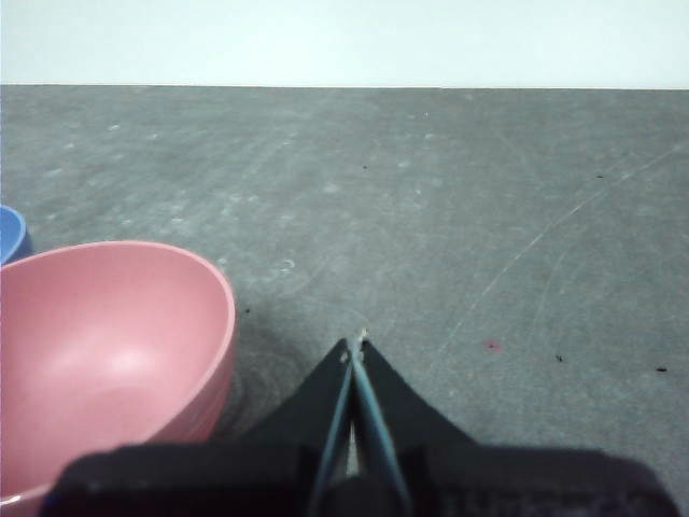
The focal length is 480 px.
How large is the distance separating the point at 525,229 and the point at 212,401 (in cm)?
29.7

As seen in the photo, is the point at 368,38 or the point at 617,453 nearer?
the point at 617,453

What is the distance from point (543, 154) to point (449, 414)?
0.35 meters

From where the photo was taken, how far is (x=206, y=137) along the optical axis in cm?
61.7

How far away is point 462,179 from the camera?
0.48 meters

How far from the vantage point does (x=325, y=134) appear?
601 mm

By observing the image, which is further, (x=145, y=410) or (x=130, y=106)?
(x=130, y=106)

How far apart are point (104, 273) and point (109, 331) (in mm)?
33

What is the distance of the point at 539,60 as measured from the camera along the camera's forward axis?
0.70 m

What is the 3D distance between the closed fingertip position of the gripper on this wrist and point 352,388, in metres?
0.02

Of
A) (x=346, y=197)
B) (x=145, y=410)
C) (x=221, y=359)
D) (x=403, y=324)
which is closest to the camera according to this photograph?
(x=221, y=359)

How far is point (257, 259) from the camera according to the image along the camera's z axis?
1.257ft

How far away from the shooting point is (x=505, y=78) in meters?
0.72

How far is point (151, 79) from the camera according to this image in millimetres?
849

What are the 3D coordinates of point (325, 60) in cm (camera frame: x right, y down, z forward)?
(-4.3, -30.9, 76.6)

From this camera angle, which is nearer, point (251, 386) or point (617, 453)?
point (617, 453)

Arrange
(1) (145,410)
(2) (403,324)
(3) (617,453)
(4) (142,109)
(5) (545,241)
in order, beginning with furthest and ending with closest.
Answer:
(4) (142,109) > (5) (545,241) > (2) (403,324) > (1) (145,410) > (3) (617,453)

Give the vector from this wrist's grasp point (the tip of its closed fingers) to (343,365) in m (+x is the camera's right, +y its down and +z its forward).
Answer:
(-0.002, -0.001, -0.024)

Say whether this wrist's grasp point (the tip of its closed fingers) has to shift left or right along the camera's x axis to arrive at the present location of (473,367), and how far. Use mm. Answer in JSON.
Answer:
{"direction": "right", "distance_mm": 69}

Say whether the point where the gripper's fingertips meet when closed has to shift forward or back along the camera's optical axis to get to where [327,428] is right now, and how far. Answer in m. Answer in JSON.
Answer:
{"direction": "back", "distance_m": 0.049}

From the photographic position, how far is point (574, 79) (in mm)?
703

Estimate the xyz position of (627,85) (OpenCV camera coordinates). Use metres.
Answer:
(0.389, -0.244, 0.693)

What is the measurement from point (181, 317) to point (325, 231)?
6.87 inches

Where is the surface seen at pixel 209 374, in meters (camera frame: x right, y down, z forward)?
(-0.051, 0.042, 0.173)

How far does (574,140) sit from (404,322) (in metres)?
0.35

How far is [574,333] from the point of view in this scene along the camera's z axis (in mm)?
295

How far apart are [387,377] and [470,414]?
0.17m
